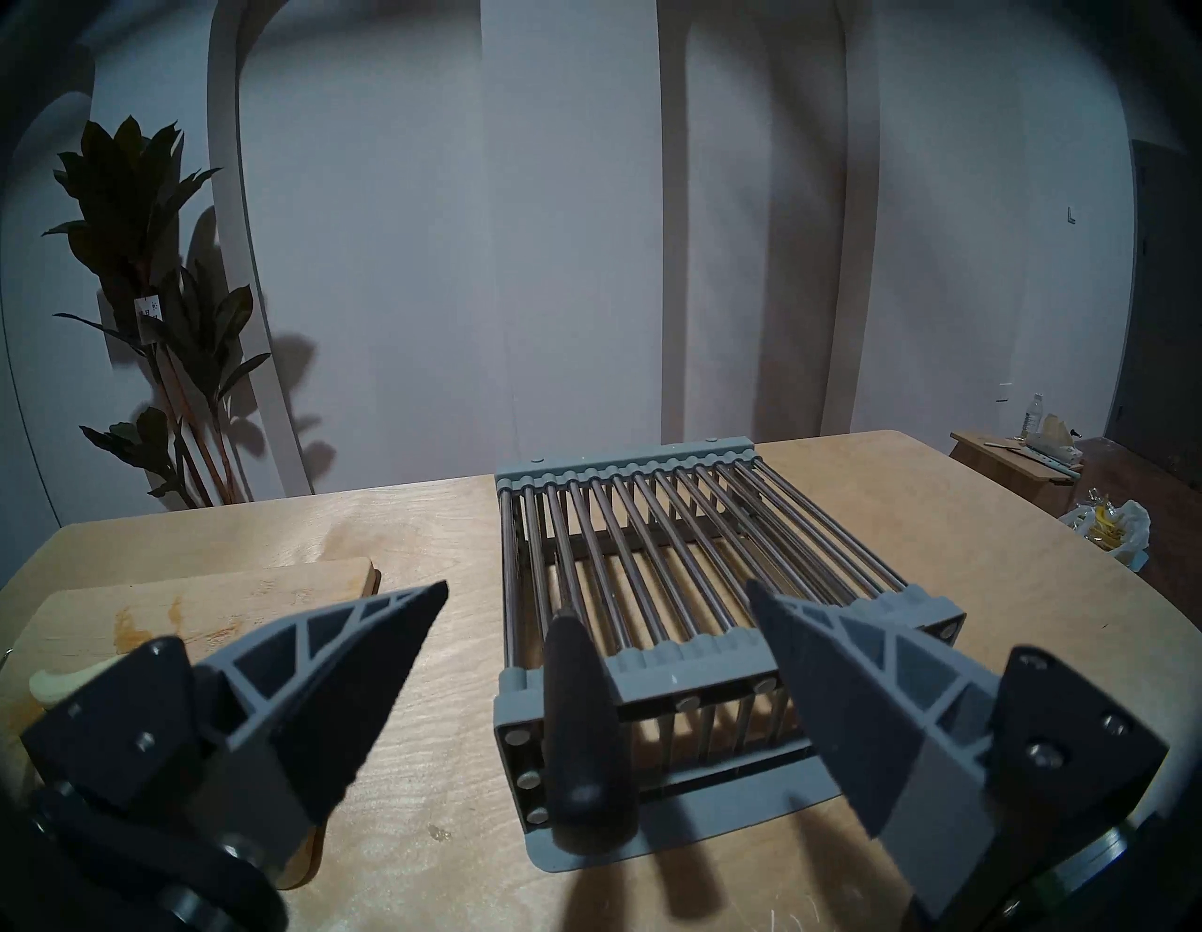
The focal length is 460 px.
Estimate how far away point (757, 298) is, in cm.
167.1
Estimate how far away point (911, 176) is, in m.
1.395
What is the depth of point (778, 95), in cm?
139.0
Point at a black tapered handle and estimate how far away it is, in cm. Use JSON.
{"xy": [582, 728], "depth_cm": 10.8}
